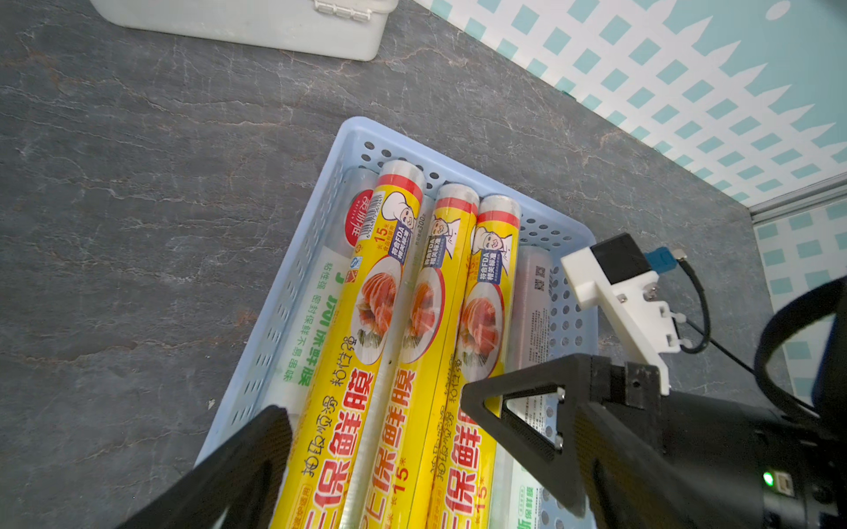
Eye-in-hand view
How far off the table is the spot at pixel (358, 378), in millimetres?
Approx. 81 millimeters

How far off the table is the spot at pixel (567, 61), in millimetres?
Approx. 23 millimeters

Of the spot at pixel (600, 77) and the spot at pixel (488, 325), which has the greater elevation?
The spot at pixel (488, 325)

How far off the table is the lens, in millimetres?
Approx. 275 millimeters

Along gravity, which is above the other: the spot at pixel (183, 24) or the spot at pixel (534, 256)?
The spot at pixel (534, 256)

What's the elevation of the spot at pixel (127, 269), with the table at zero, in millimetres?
Approx. 0 millimeters

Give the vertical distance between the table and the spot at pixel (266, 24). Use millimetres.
Approx. 30 millimeters

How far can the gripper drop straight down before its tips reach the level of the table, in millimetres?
Approx. 176 millimeters

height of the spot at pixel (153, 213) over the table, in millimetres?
Approx. 0 millimeters

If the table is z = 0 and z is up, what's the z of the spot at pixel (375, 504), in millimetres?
Approx. 68 millimeters

